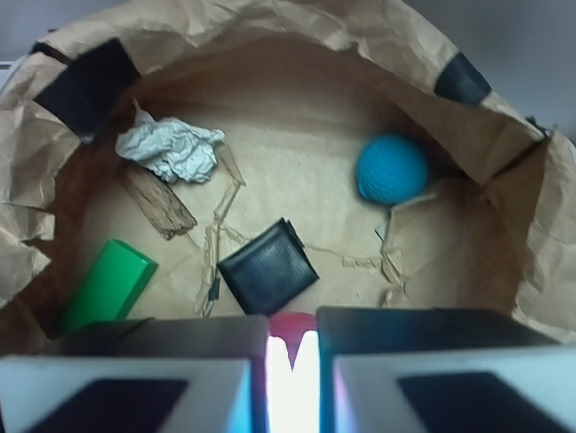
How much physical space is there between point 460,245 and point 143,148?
0.197m

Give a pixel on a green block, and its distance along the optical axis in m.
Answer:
(107,284), 0.182 m

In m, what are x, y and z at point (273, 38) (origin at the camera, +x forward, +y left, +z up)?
(0.140, 0.006, 0.077)

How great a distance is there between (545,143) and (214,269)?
17.3 centimetres

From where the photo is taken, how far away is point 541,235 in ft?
0.369

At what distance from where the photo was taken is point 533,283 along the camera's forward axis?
11.4 centimetres

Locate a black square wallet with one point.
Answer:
(268, 266)

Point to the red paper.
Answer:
(293, 325)

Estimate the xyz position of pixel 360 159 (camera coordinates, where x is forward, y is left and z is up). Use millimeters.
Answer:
(192, -42, 33)

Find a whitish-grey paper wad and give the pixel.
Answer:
(171, 148)

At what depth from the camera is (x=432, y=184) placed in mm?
197

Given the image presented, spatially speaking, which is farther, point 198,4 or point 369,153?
point 369,153

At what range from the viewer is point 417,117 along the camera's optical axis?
0.165 meters

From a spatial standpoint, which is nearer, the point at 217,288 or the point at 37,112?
the point at 37,112

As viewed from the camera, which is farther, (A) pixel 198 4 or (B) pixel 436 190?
(B) pixel 436 190

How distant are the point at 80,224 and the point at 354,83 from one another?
186 millimetres

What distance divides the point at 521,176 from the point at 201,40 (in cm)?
13.9

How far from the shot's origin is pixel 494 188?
154 millimetres

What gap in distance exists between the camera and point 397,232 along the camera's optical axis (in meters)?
0.210

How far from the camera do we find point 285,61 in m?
0.175

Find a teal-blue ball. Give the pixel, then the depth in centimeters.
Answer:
(392, 169), 18.2 centimeters

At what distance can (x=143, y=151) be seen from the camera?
6.42 inches

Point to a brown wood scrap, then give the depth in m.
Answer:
(158, 203), 0.188 m
